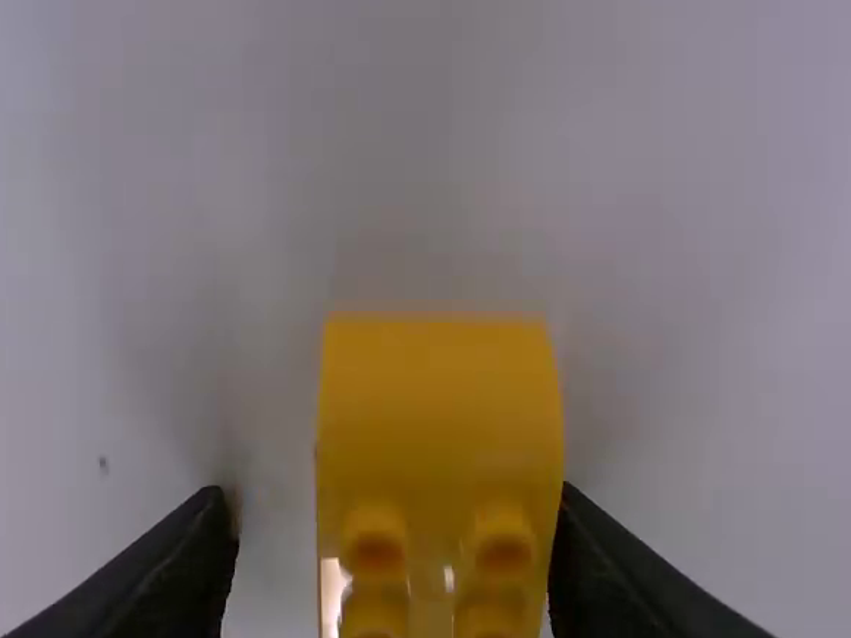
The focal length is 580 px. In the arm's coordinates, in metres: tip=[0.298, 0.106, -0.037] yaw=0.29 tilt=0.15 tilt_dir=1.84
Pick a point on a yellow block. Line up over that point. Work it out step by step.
Yellow block: at (440, 404)
Spot straight below the gripper: (387, 517)
Error right in the picture: about 0.007 m
Error up in the picture: about 0.028 m
Picture right, in the arm's axes = (cos(yaw), sin(yaw)) = (cos(0.29), sin(0.29)) = (0.958, 0.286)
Picture up, in the arm's axes = (-sin(yaw), cos(yaw)) = (-0.286, 0.958)
Move = error right * picture right + error up * picture up = 0.007 * (0.958, 0.286) + 0.028 * (-0.286, 0.958) = (-0.001, 0.029) m
Goal = tip + move = (0.298, 0.106) + (-0.001, 0.029) = (0.297, 0.135) m
Length of the move = sqrt((-0.001)^2 + 0.029^2) = 0.029 m
Lined up to begin with (within 0.02 m)? 0.029 >= 0.02, so no
